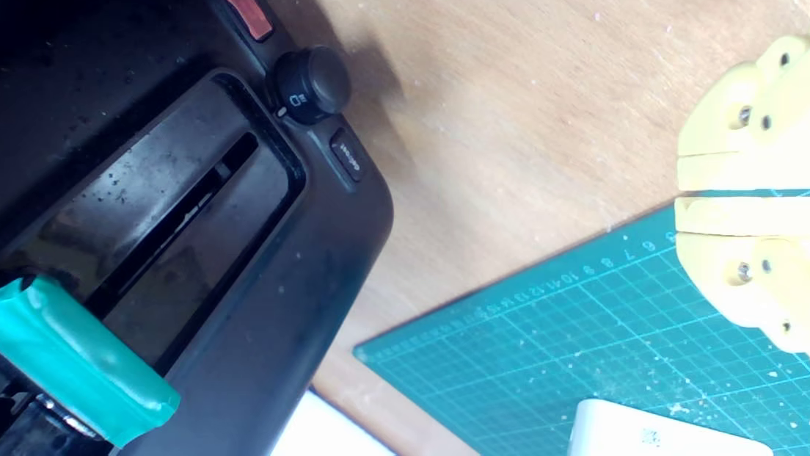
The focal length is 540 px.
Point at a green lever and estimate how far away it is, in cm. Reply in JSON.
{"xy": [27, 319], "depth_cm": 15.1}
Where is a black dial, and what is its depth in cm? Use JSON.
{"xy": [311, 73], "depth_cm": 25.8}
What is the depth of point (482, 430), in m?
0.54
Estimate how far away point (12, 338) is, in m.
0.15
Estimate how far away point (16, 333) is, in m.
0.15
